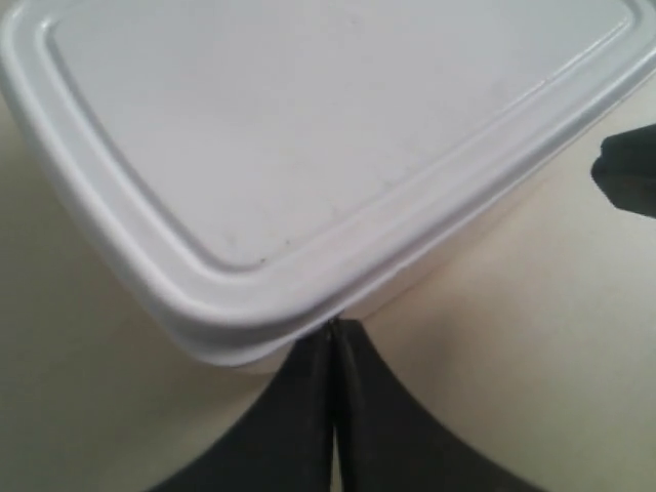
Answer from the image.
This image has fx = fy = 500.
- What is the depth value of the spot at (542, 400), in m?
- Around 0.160 m.
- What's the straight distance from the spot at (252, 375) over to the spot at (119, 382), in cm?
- Somewhere around 4.0 cm.
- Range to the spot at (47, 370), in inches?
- I'd say 6.1 in.
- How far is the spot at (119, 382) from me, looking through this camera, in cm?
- Depth: 15.5 cm.
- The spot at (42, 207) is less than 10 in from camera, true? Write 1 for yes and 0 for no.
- 1
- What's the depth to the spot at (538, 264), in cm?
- 18.3 cm, roughly.
